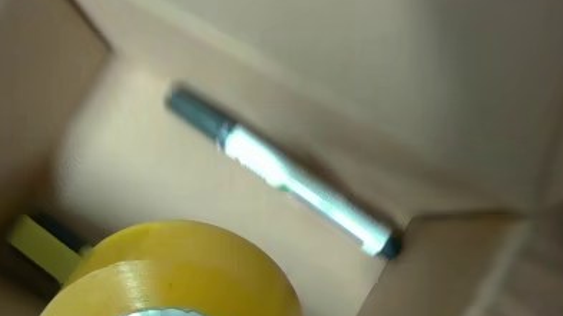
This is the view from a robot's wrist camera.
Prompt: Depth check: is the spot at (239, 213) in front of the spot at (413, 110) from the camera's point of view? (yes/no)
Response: no

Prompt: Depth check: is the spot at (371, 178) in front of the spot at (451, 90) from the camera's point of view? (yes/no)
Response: no

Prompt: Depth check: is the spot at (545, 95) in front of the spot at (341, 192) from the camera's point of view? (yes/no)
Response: yes

